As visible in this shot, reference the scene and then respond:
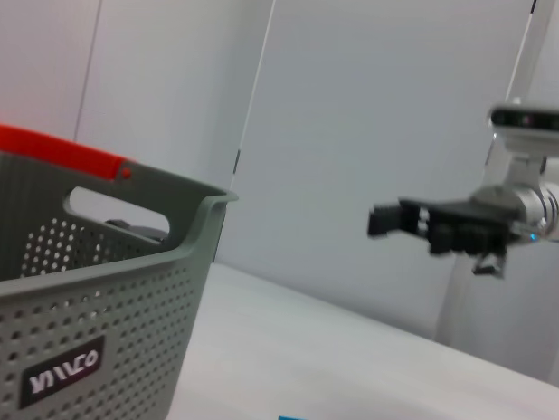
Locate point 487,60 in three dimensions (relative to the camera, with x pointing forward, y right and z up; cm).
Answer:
(84.4, 31.3, 22.6)

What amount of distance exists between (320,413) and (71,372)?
0.305 meters

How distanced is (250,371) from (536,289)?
500 millimetres

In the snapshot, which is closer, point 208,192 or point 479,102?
point 208,192

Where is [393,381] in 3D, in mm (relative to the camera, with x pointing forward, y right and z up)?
(655, 135, -203)

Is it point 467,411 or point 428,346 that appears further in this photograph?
point 428,346

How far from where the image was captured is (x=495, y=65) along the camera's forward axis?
0.841 metres

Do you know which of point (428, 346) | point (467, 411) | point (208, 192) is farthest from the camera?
point (428, 346)

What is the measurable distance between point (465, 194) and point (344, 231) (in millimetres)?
199

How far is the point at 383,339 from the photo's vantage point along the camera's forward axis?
80.0 centimetres

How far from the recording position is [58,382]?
0.283 metres

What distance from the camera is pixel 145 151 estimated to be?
0.742m

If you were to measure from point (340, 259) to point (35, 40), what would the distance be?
572 mm

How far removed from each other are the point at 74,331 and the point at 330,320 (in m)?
0.581

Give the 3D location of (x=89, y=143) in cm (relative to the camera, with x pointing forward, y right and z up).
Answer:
(64.1, -22.0, 7.7)

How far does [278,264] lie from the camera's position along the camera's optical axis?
0.965 meters

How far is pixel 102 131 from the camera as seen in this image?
0.658m

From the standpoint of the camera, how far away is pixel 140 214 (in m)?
0.788

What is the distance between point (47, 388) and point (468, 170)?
72.6cm

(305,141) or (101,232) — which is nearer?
(101,232)

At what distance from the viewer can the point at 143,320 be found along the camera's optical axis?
1.136ft

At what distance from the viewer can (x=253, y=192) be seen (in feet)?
3.192

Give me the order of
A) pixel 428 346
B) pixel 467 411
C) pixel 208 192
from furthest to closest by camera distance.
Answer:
pixel 428 346
pixel 467 411
pixel 208 192
